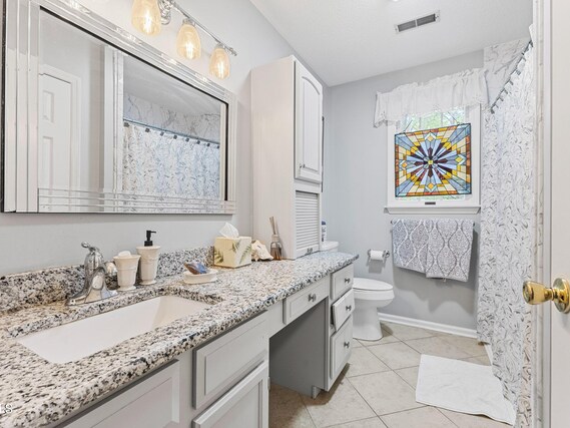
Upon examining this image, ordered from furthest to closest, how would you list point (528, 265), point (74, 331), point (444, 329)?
point (444, 329)
point (528, 265)
point (74, 331)

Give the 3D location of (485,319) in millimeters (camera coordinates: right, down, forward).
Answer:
(1605, 844, 2327)

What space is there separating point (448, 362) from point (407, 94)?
2.32 meters

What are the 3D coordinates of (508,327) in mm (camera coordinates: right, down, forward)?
(1279, 649, 1665)

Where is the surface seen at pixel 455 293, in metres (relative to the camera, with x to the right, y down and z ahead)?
(1.54, 0.72, 2.62)

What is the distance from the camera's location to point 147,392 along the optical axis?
1.94ft

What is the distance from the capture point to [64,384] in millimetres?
473

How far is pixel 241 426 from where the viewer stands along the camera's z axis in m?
0.89

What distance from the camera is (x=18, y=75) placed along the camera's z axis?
0.84 metres

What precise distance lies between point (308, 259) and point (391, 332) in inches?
55.7

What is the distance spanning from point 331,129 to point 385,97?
2.01ft

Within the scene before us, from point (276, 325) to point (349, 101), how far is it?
8.70 feet

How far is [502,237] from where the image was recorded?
6.12 feet

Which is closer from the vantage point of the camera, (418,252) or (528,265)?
(528,265)

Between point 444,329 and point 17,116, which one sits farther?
point 444,329

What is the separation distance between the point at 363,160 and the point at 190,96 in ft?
6.62

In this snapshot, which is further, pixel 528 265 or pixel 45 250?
pixel 528 265

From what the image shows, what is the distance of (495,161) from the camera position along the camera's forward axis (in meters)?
2.12

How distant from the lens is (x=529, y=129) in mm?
1357

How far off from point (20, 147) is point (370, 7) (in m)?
2.15

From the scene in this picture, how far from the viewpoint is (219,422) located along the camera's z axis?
80 cm

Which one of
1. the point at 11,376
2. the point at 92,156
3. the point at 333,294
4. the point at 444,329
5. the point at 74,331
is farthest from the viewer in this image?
the point at 444,329

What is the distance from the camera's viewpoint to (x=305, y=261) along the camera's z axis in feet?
5.74
